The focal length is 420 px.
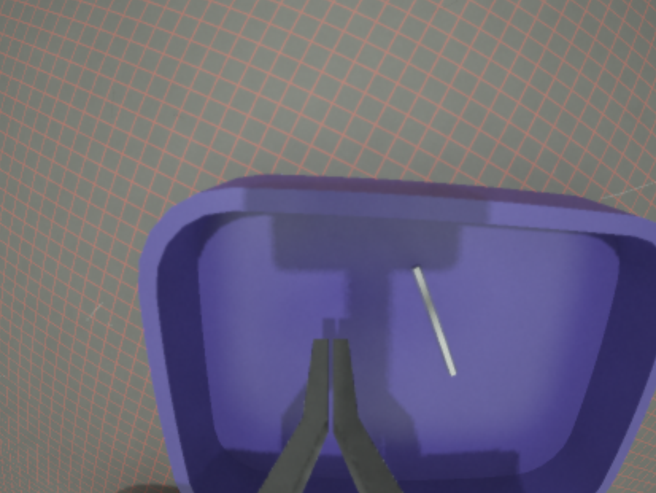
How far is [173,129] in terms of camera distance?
142mm

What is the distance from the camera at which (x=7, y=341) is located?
17.3 cm

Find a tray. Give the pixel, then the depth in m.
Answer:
(504,312), 0.149 m

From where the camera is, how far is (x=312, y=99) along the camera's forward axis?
0.137m

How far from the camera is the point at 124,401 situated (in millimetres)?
175

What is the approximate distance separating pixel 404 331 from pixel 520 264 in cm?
5.0

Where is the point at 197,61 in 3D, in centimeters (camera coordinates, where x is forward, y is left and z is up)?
(13.5, 4.6, 6.6)

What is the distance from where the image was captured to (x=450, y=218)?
106 mm

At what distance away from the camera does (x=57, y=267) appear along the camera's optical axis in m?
0.160

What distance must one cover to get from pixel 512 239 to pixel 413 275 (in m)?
0.039

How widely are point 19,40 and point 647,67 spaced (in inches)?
10.27

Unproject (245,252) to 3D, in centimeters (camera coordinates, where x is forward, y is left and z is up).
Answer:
(14.9, 3.0, -0.2)

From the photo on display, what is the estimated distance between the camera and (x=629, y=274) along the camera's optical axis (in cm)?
13.3

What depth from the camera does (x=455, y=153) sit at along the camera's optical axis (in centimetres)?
13.8
